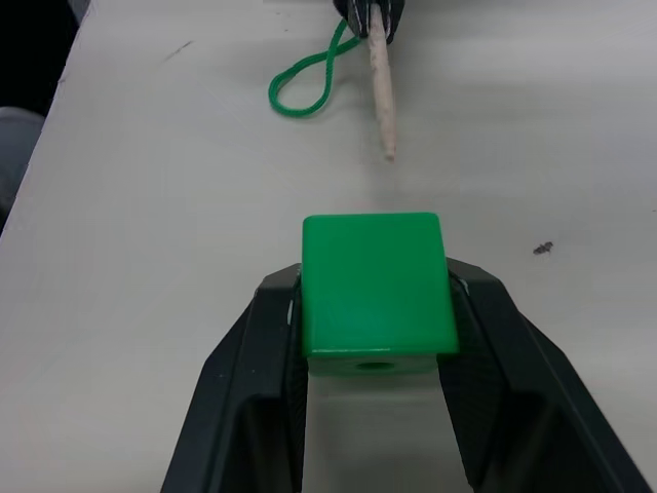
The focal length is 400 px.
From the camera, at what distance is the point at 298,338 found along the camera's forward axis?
0.233 ft

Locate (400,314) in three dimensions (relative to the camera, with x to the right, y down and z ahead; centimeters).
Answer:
(1.3, 1.3, 7.4)

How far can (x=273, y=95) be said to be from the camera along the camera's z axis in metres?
0.145

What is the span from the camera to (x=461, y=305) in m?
0.073

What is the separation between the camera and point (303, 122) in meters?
0.141

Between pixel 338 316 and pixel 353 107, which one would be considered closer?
pixel 338 316

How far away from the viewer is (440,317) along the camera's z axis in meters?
0.075

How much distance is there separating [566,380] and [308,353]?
0.042m

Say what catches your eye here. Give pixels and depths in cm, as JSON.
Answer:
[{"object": "green block", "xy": [377, 294], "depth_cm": 7.6}]

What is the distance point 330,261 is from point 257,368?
2.5 centimetres

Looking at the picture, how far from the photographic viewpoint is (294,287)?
7.6 centimetres

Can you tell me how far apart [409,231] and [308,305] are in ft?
0.081

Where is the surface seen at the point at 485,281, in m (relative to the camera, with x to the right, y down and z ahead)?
(0.029, 0.007, 0.076)

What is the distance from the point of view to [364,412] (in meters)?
0.080

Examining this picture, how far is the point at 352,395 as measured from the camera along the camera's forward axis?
8.2 centimetres

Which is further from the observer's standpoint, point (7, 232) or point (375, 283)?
point (7, 232)
